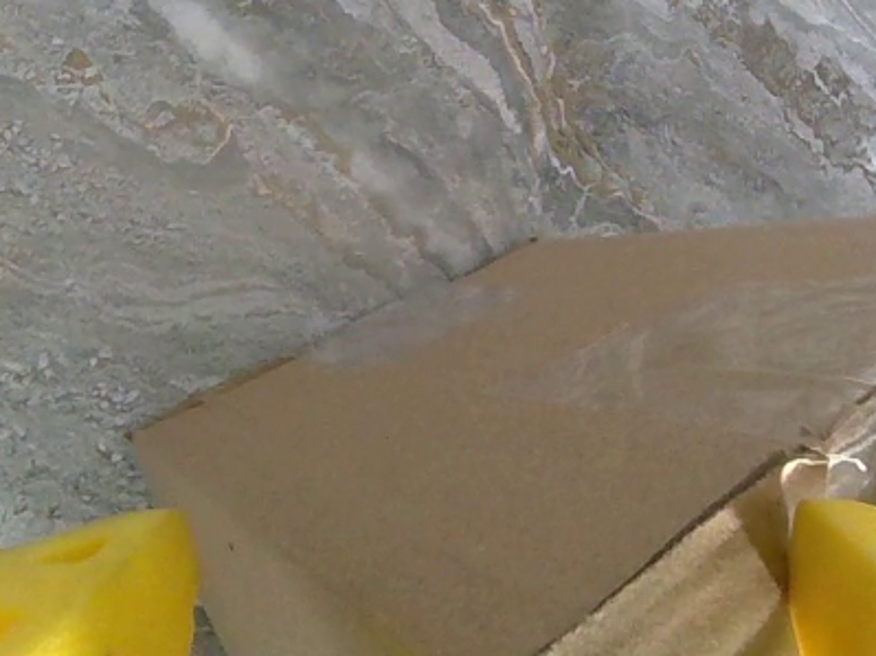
Could you estimate how far the box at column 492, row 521 is from the camera? -> Estimated at 10.1 cm.
How far left or right of the fingertips is the box? -> 0.1 cm to the right.
